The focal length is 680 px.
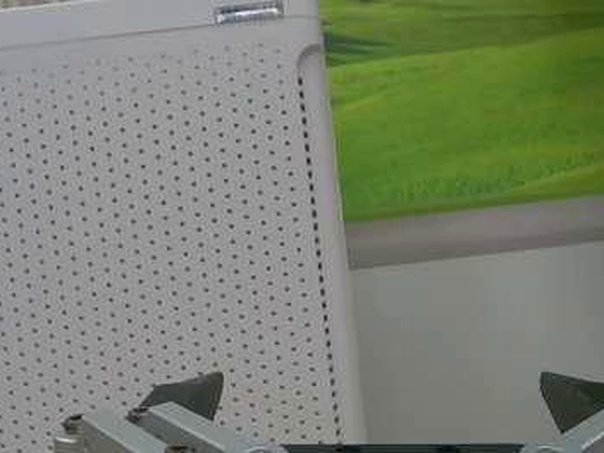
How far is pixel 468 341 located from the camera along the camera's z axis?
4.059 ft

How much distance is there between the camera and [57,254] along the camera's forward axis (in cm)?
73.5

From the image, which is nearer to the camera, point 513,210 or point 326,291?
point 326,291

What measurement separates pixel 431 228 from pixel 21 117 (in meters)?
0.738

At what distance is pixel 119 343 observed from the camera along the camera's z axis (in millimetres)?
735

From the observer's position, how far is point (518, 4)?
119.7cm

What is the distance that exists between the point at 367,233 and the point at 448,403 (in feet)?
1.158

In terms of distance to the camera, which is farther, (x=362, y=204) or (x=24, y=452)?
(x=362, y=204)

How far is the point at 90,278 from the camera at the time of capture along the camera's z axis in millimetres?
734

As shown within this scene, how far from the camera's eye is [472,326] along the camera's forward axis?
1235mm

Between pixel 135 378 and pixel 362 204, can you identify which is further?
pixel 362 204

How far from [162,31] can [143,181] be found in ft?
0.515

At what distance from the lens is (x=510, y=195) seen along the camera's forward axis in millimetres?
1216

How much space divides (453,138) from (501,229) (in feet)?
0.620

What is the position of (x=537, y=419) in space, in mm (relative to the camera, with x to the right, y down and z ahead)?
(440, 360, 1232)

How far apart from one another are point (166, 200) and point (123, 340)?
6.14 inches

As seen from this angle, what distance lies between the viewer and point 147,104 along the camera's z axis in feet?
2.364

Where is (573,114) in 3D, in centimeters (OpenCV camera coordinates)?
(49.4, -20.3, 119.9)

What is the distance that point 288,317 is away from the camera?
72.3 cm

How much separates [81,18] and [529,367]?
954 millimetres

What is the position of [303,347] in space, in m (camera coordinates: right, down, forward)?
(0.003, 0.129, 0.723)
